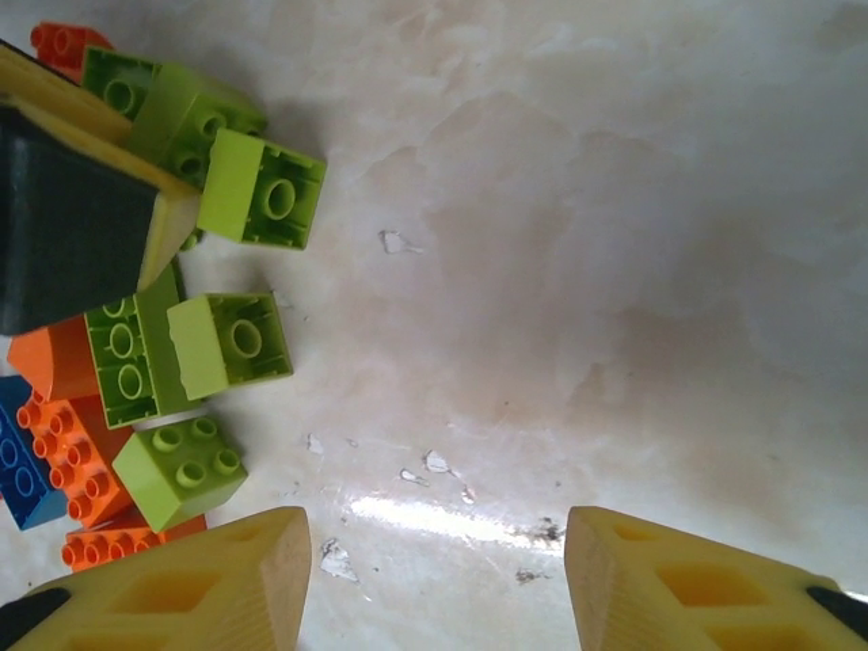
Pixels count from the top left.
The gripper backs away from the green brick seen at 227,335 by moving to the right.
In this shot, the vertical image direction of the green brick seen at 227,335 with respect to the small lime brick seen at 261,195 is down.
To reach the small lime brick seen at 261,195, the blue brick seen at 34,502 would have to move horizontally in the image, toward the right.
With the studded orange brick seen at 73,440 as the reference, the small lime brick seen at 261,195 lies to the right in the picture.
